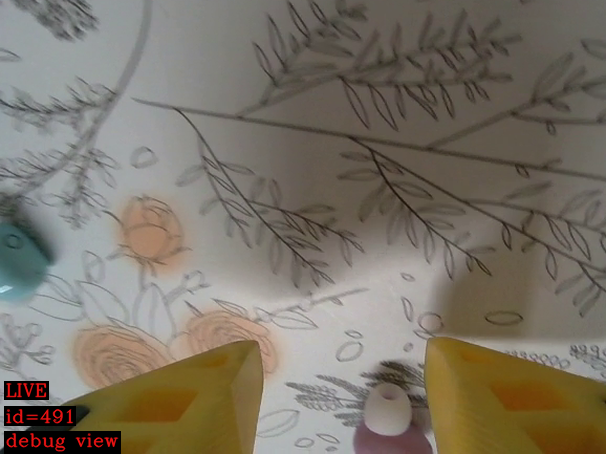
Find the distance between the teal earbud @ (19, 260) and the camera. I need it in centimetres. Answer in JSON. {"result_cm": 10.6}
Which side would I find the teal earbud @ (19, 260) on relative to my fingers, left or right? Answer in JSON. {"result": "left"}
